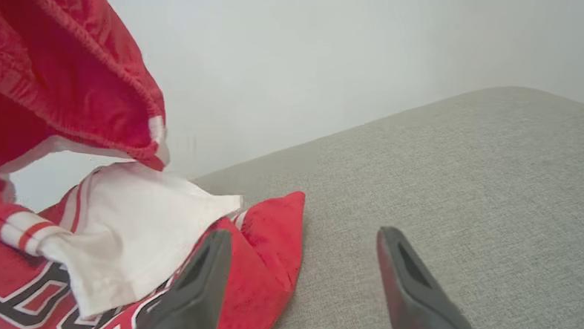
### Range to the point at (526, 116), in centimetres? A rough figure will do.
The camera is 36 centimetres from the point at (526, 116).

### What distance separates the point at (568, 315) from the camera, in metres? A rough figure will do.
That's 0.16 metres.

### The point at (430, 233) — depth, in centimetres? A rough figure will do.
Somewhere near 24 centimetres.

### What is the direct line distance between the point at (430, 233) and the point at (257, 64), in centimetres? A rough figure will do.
The distance is about 44 centimetres.

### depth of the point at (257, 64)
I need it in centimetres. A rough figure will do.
The camera is 60 centimetres from the point at (257, 64).

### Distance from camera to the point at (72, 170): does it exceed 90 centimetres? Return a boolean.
False

